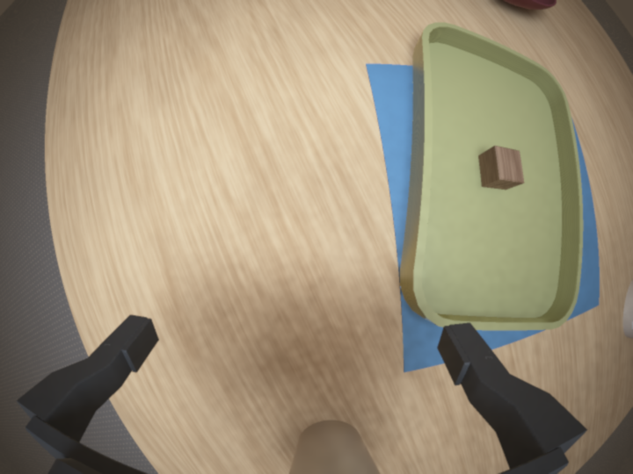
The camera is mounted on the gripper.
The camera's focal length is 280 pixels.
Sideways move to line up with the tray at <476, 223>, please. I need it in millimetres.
Right by 131 mm.

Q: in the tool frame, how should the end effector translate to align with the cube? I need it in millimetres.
Right by 141 mm / up by 55 mm.

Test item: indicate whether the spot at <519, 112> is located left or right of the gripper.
Right.

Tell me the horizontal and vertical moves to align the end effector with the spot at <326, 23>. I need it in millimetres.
Right by 15 mm / up by 183 mm.

